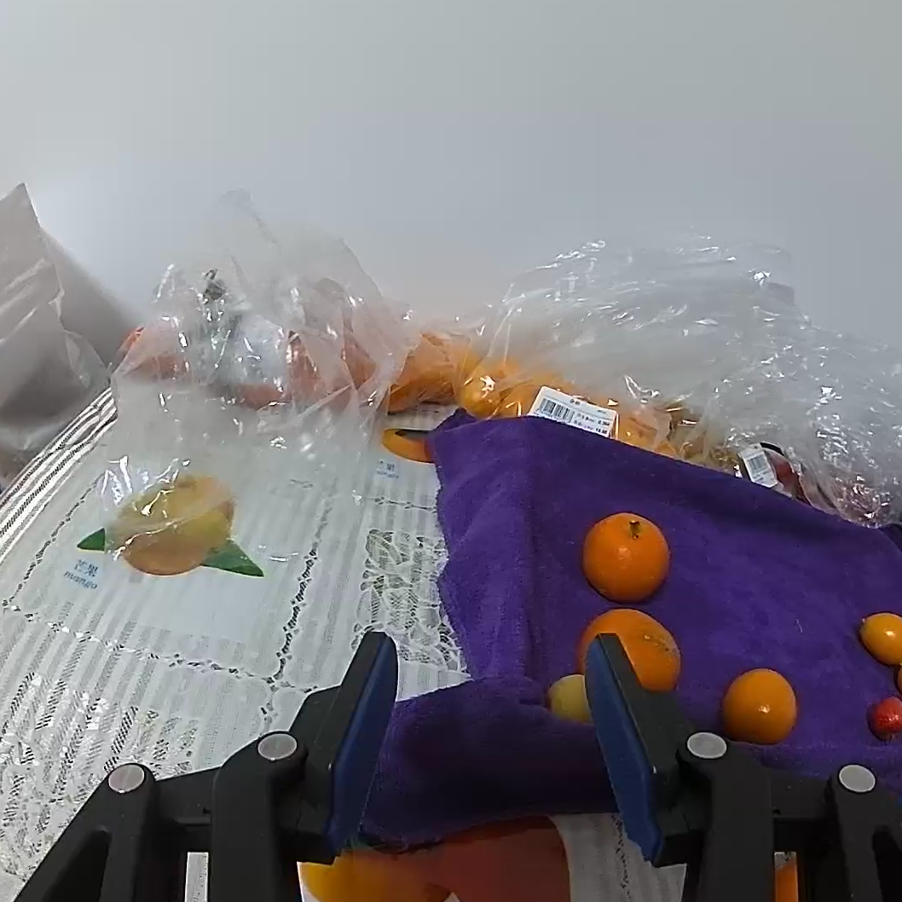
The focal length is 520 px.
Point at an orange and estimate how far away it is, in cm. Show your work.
Location: (625, 561)
Opposite edges: (582, 557), (668, 557)
Apparent size = 668 - 582 = 86 px
Physical size: about 4.1 cm
Distance = focal length * physical size / apparent size = 520 * 4.1 / 86 = 24.8 cm
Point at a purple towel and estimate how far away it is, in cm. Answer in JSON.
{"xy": [771, 581], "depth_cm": 29.7}
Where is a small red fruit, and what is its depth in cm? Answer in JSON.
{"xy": [885, 715], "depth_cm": 20.2}
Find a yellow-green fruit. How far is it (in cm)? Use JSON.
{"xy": [568, 700], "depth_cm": 16.8}
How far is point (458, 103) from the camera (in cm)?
31.1
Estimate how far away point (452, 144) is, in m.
0.33
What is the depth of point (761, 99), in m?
0.30
